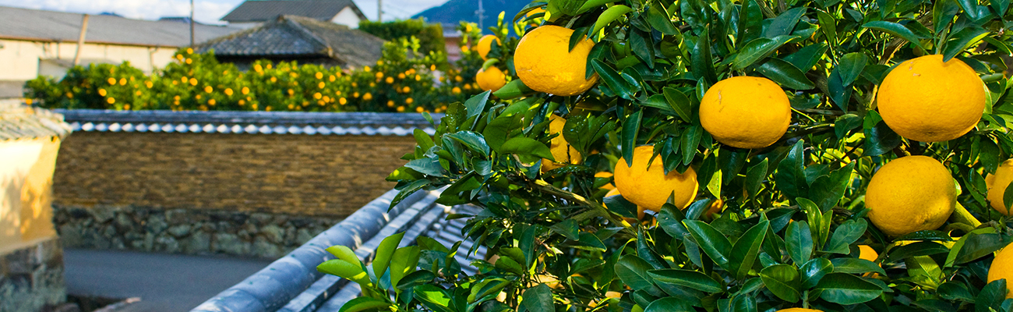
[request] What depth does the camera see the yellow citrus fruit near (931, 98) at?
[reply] Estimated at 25.4 inches.
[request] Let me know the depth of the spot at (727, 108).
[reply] It's about 25.8 inches away.
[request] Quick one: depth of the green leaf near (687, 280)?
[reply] Estimated at 25.6 inches.
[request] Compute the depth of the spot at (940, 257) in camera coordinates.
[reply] About 26.9 inches.
